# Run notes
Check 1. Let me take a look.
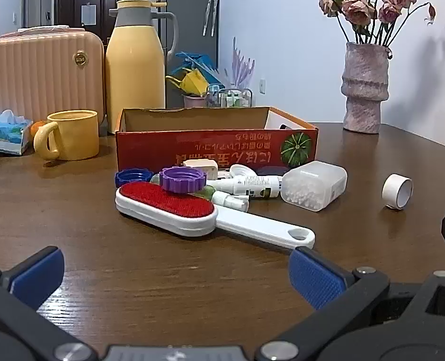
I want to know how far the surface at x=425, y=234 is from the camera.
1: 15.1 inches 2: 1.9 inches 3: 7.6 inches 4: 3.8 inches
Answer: 1
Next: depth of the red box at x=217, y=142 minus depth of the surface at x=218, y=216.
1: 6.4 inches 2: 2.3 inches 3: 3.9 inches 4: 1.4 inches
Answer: 1
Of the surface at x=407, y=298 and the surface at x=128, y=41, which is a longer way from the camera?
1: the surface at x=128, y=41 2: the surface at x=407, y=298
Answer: 1
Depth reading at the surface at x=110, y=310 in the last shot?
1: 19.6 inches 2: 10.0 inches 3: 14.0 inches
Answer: 2
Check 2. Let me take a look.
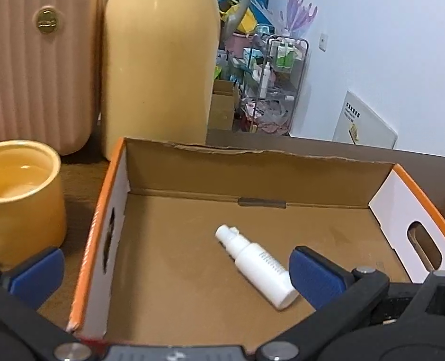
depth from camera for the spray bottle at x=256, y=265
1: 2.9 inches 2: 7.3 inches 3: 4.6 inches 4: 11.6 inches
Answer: 4
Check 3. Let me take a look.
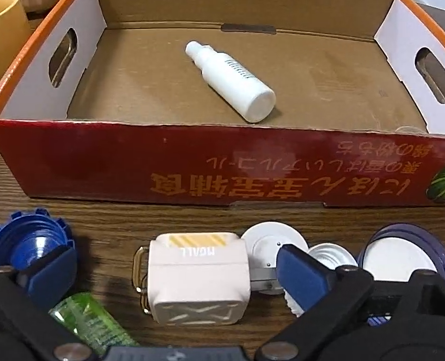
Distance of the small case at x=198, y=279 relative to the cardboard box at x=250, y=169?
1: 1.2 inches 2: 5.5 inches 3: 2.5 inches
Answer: 3
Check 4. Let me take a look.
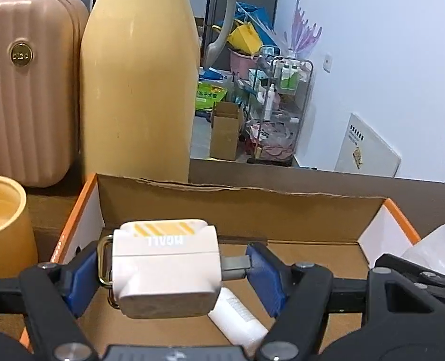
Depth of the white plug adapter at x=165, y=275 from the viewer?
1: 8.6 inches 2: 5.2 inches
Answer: 2
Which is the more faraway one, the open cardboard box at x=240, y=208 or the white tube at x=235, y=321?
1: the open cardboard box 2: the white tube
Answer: 1
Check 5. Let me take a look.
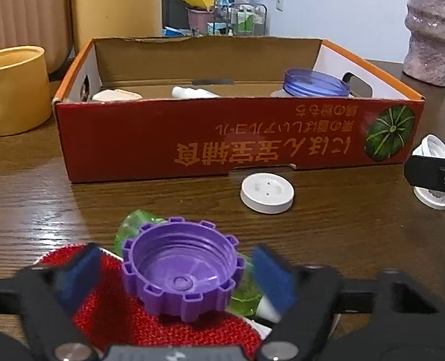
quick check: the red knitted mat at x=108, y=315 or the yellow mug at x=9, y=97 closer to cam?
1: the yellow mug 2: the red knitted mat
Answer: 2
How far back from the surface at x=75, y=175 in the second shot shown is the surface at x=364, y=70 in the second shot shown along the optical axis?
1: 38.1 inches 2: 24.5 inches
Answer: 1
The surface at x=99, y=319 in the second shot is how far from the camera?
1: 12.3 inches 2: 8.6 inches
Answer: 2
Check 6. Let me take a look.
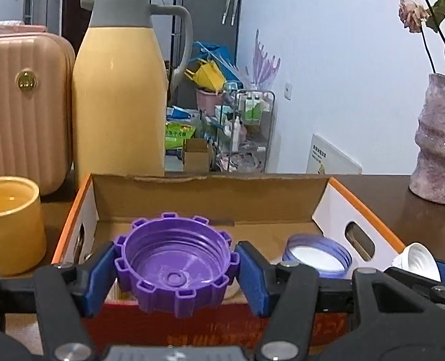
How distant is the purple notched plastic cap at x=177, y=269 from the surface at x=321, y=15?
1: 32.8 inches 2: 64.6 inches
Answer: 2
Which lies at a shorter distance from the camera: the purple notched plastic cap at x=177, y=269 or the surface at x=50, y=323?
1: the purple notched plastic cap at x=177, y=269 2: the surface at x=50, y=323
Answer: 2
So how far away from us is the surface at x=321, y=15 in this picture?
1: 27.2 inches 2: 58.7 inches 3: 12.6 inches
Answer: 2
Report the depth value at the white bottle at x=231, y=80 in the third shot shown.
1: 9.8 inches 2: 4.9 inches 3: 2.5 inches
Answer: 1
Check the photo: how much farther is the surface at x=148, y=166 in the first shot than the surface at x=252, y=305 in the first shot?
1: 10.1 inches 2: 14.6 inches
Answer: 1
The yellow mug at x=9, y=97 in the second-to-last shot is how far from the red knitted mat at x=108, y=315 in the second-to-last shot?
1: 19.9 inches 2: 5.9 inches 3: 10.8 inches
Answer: 3
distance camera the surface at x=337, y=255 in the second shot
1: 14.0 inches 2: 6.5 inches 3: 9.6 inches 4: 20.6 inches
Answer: 1
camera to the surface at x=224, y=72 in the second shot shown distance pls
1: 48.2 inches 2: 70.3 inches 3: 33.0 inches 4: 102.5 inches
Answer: 4
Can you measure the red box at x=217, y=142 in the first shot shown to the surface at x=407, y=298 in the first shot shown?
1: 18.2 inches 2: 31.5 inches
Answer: 1
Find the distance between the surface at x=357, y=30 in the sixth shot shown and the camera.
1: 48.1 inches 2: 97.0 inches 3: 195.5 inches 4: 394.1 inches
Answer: 1
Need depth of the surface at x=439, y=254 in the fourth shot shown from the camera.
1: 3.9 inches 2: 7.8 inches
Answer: 2
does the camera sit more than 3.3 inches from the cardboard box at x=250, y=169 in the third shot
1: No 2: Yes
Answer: 2
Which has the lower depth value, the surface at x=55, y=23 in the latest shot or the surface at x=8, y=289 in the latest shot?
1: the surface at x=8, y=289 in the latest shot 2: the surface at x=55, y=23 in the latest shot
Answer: 1
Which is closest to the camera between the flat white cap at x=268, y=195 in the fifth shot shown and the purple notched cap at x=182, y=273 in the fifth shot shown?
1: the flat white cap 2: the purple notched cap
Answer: 2
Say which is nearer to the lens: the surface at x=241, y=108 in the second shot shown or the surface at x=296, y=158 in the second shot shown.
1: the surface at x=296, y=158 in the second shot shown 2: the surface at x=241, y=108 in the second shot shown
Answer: 1
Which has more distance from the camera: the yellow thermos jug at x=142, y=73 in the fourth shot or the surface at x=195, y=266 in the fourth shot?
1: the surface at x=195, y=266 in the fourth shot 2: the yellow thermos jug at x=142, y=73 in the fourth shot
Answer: 2
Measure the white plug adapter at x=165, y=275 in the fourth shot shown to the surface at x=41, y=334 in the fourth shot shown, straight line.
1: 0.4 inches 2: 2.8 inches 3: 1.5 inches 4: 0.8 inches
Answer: 2
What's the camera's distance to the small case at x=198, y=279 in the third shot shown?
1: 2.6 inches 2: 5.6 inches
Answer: 2
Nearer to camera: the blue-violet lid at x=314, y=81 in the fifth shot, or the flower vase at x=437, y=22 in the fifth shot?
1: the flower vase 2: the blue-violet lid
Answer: 2
